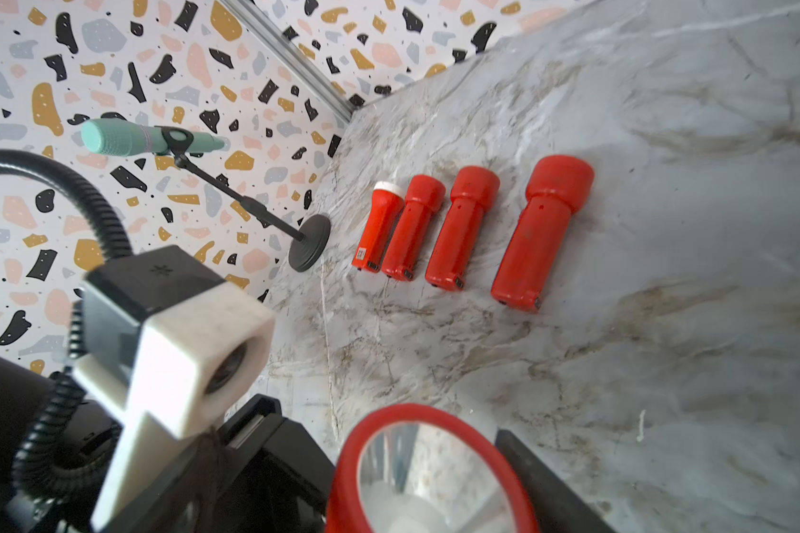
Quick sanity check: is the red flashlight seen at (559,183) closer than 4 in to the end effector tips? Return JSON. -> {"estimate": false}
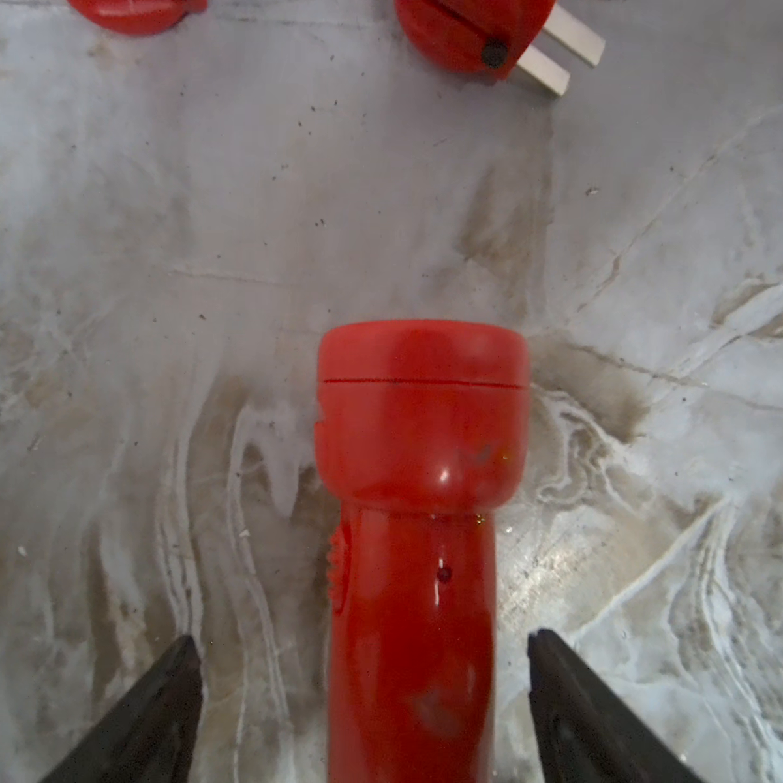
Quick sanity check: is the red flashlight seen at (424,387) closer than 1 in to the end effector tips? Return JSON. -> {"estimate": false}
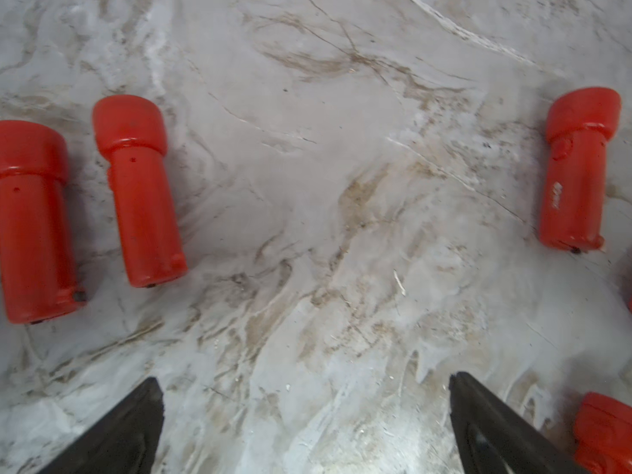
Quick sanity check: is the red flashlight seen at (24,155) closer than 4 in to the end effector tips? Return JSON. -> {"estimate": false}
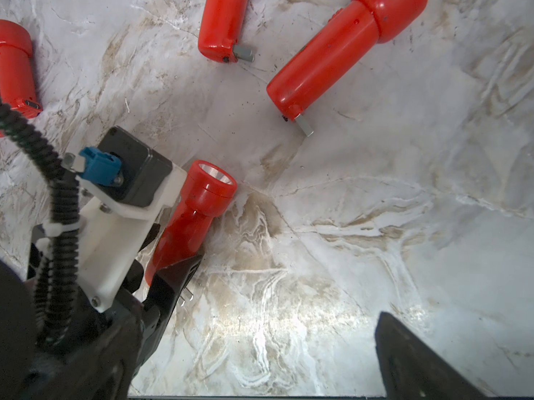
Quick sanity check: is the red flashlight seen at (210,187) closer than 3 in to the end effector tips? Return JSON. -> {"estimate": false}
